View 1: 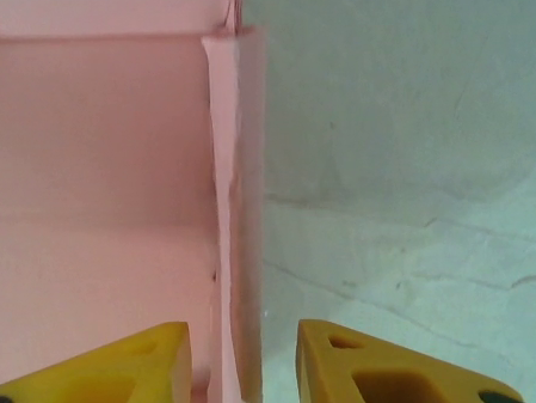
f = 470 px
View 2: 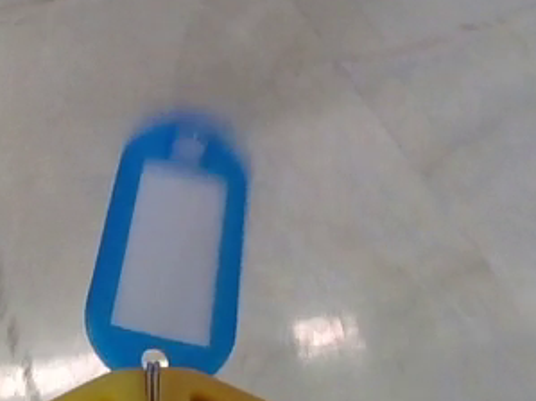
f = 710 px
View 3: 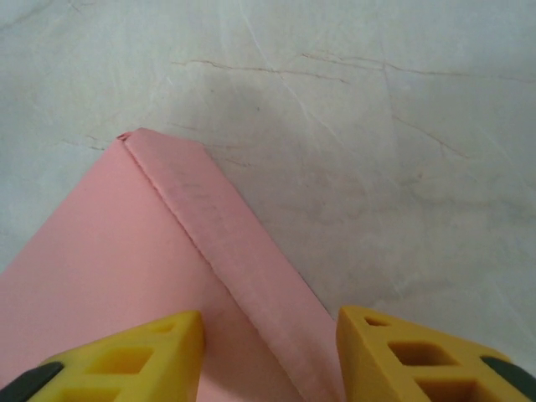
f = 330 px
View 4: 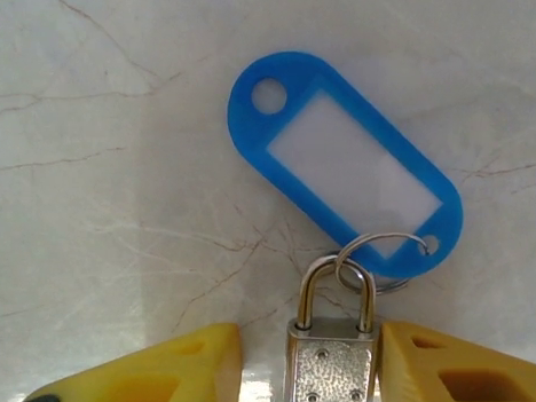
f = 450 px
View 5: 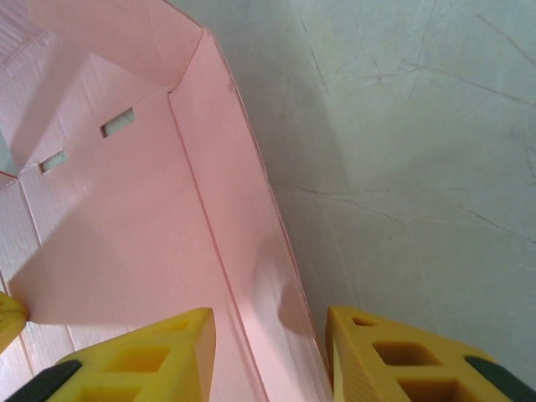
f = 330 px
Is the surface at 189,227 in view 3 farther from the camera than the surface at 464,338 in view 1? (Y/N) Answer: N
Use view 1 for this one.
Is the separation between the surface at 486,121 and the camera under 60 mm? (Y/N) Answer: N
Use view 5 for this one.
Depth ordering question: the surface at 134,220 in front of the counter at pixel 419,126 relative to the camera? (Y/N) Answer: N
